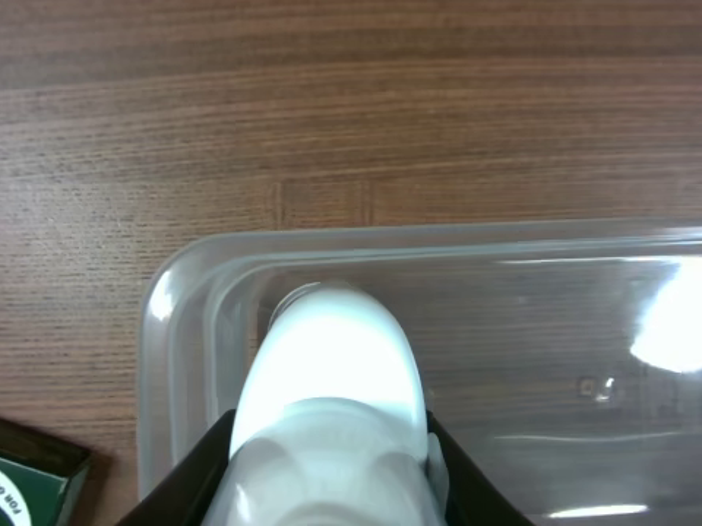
What's the camera depth reading for the spot at (672, 32)?
A. 0.21 m
B. 0.10 m
Answer: A
What's the camera depth reading for the spot at (457, 143)?
A. 0.37 m
B. 0.20 m
C. 0.67 m
Answer: B
From where the camera stands, is the spot at (696, 21) or the spot at (62, 466) closer?
A. the spot at (696, 21)
B. the spot at (62, 466)
Answer: B
i need the depth for the spot at (126, 371)
A. 0.19 m
B. 0.31 m
Answer: A
How far from the camera would you say the spot at (490, 47) is?
A. 0.12 m
B. 0.20 m
Answer: B
Distance of the spot at (133, 250) from the lens?
A. 0.30 m
B. 0.12 m
C. 0.19 m
D. 0.08 m
Answer: C
